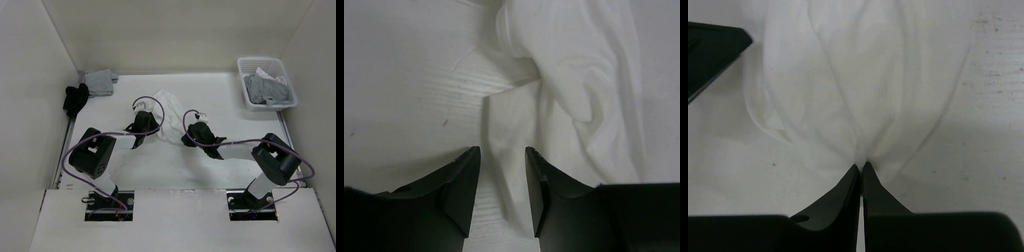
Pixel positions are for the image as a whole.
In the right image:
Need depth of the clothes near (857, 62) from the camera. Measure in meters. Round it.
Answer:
0.17 meters
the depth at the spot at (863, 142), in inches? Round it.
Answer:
7 inches
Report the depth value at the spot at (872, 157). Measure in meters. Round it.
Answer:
0.17 meters
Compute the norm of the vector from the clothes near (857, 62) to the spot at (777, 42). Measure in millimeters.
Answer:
75 millimeters
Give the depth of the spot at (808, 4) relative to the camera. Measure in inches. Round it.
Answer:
7 inches
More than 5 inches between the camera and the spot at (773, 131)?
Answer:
yep
